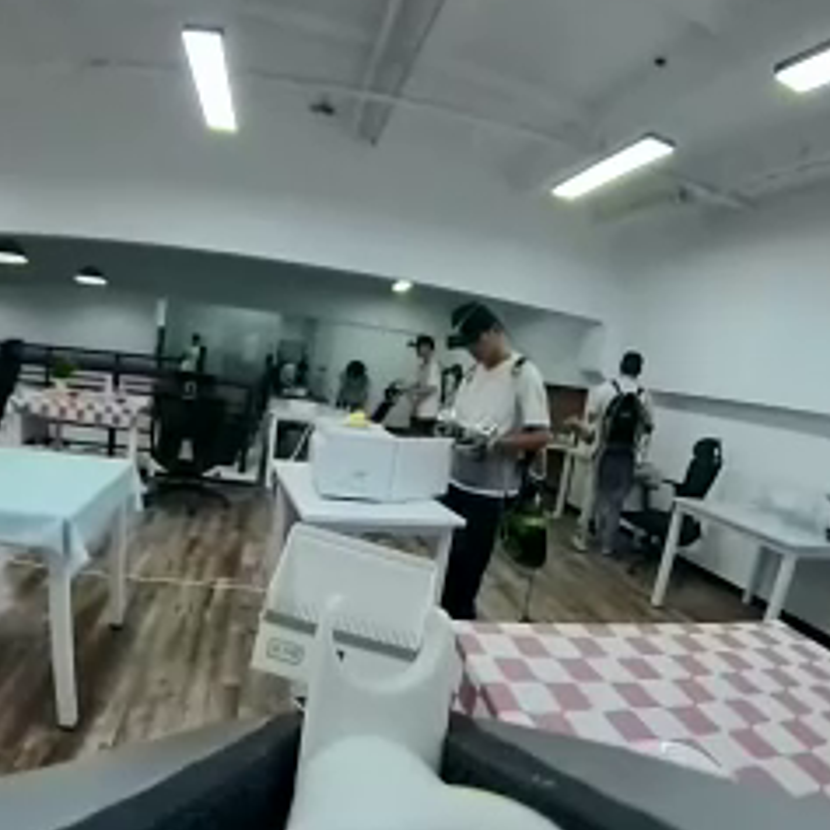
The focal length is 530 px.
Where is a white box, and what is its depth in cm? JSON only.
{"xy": [351, 464], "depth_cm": 191.3}
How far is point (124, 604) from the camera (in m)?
2.173
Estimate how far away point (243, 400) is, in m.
4.950
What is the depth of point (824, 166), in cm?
253.3
